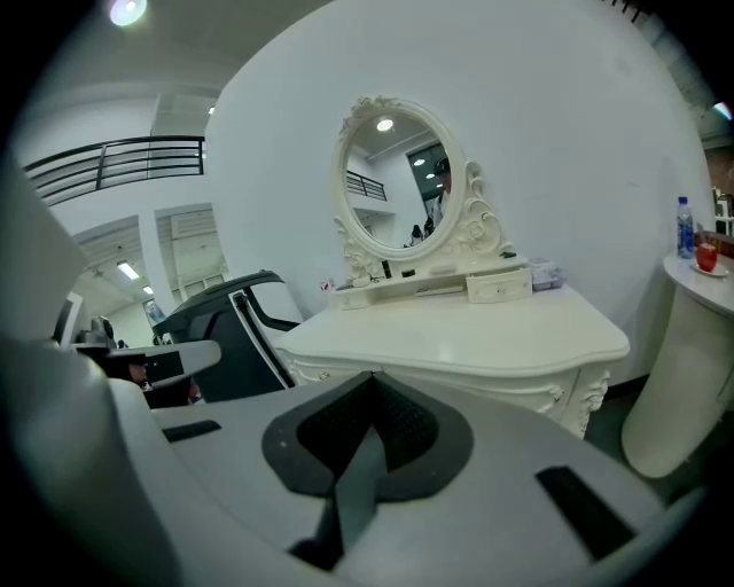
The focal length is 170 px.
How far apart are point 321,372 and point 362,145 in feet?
2.88

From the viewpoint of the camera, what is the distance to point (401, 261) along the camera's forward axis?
655 mm

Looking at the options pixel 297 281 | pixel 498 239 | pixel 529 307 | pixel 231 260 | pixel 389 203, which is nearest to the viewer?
pixel 529 307

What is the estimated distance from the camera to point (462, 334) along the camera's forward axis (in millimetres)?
334

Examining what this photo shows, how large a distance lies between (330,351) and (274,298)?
57.3cm

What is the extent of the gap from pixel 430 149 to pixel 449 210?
23.9cm

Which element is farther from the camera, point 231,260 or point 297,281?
point 231,260

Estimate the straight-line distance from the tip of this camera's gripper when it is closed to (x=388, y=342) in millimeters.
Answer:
308

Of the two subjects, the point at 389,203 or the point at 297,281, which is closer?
the point at 389,203

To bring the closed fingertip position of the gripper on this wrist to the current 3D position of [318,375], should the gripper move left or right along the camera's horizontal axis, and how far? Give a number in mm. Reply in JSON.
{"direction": "left", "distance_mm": 158}

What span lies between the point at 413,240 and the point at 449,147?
1.159 ft

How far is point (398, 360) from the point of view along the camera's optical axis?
0.33 metres

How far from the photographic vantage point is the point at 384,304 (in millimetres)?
669

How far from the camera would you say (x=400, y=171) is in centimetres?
57.9

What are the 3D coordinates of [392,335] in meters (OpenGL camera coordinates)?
(0.056, -0.111, -0.427)

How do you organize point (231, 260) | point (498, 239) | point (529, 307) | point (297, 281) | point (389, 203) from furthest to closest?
1. point (231, 260)
2. point (297, 281)
3. point (389, 203)
4. point (498, 239)
5. point (529, 307)

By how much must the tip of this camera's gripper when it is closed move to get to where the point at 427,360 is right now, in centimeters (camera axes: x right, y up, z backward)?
(11.2, -7.5, -19.3)

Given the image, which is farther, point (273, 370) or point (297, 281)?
point (297, 281)

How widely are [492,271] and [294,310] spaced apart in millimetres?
943

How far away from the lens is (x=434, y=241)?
1.903 feet

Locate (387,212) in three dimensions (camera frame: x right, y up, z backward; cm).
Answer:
(6.6, 31.4, -65.5)

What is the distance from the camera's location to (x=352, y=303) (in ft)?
2.35

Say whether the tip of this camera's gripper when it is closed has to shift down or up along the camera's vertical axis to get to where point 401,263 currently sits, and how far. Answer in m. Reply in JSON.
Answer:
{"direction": "up", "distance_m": 0.161}

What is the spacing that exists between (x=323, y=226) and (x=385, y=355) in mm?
684

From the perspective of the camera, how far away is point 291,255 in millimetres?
978

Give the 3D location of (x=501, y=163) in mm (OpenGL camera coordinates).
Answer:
(416, 407, -397)

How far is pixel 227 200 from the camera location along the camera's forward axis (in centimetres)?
129.4
